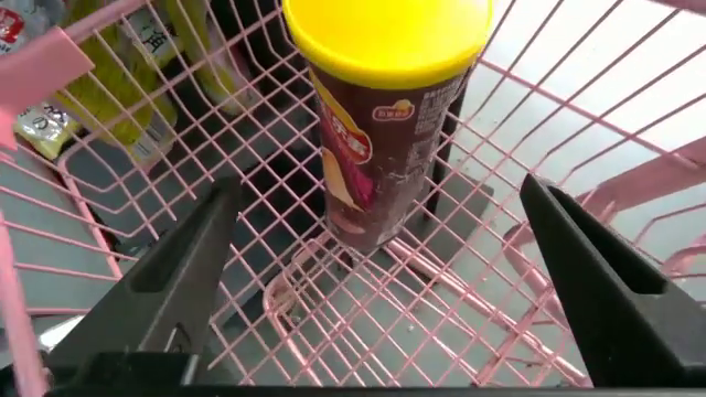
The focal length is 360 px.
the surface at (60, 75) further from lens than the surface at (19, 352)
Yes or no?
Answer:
yes
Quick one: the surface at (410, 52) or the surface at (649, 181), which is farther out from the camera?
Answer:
the surface at (649, 181)
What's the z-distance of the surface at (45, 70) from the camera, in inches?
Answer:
9.3 inches
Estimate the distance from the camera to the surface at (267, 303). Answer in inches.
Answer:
29.2 inches
